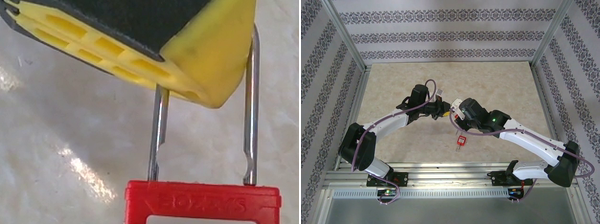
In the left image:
[request] Depth comparison between pixel x=129, y=93 and pixel x=42, y=15: which is farther? Reply in plain English.
[reply] Pixel x=129, y=93, I'd say.
[request] Distance of pixel x=197, y=168 relative to pixel x=178, y=79 in cm? Reply in plain English.
[reply] approx 20.8 centimeters
[request] Is pixel x=197, y=168 more in the foreground than pixel x=178, y=79?
[reply] No.
[request] What is the depth value of pixel x=133, y=151 in cm? Reply in plain English.
[reply] About 29.5 centimeters.
[request] Which lies at the greater depth: pixel x=222, y=70 or pixel x=222, y=166? Reply in plain English.
[reply] I'd go with pixel x=222, y=166.
